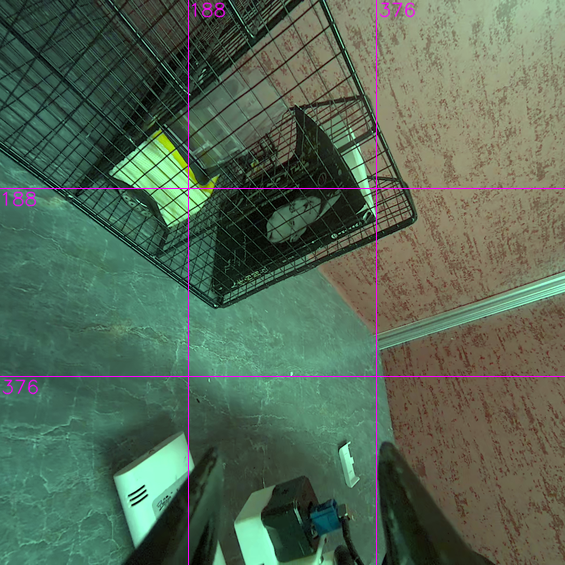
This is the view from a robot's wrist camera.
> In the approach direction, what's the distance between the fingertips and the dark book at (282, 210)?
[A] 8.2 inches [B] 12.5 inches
B
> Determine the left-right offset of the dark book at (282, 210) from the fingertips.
Left by 0.7 inches.
